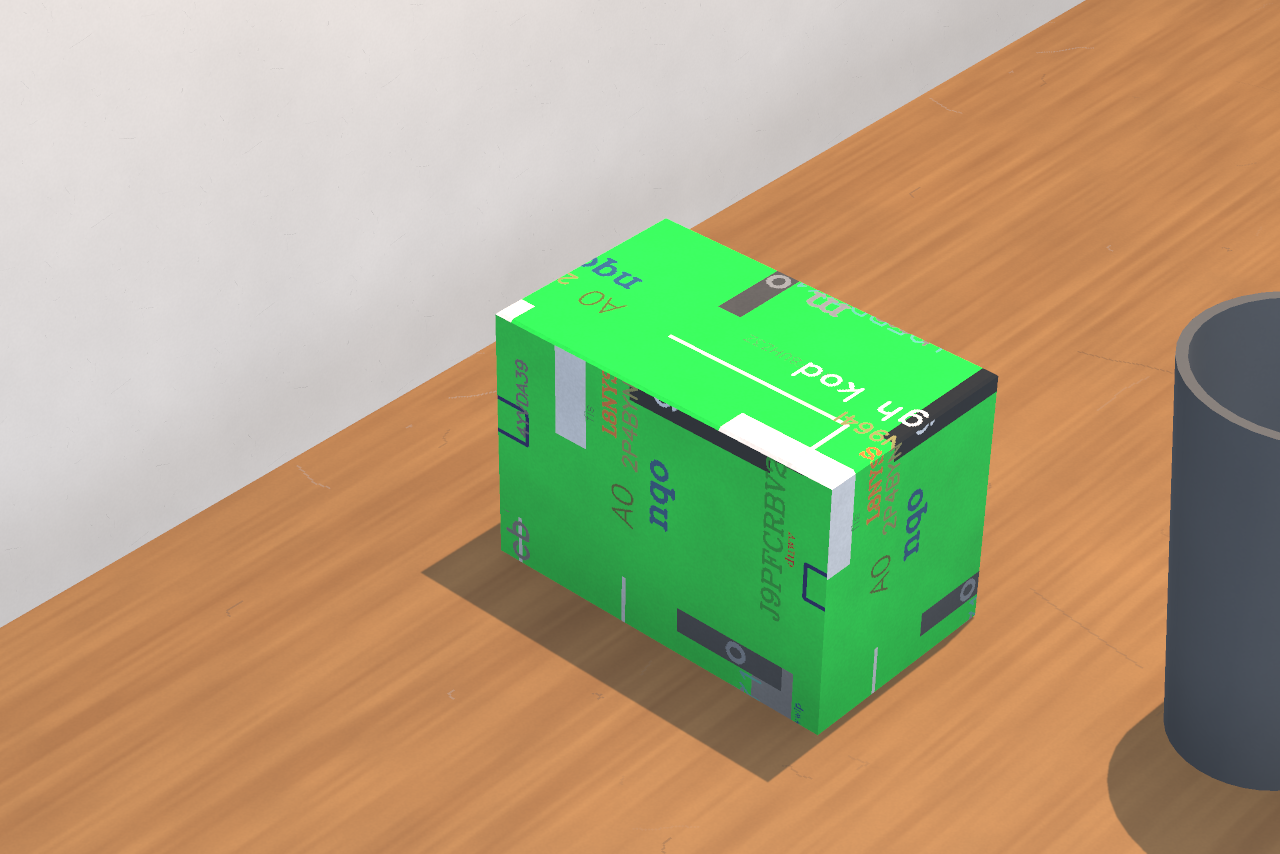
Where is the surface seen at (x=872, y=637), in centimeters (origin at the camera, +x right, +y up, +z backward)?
(6.0, -5.4, -73.2)

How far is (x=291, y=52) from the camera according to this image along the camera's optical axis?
0.809 meters

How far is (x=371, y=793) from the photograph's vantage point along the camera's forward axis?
712mm

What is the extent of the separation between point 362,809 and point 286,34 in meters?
0.231

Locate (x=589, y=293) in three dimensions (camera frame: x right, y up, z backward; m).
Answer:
(-0.013, 0.036, -0.755)

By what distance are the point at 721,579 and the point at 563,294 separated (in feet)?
0.292

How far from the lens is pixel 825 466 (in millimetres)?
692

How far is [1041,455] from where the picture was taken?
83.4cm

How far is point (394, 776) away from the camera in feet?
2.354

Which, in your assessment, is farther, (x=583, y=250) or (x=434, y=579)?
(x=583, y=250)

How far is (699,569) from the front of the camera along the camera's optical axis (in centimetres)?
73.5

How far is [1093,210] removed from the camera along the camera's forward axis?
95.0cm

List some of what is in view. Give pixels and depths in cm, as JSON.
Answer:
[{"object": "box", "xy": [743, 468], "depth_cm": 70.5}]

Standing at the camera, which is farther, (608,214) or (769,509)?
(608,214)

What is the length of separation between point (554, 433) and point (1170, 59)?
1.264 ft

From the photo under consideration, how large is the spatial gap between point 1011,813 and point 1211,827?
5.0 centimetres

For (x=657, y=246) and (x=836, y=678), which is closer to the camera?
(x=836, y=678)

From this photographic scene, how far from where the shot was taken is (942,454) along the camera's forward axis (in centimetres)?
72.0
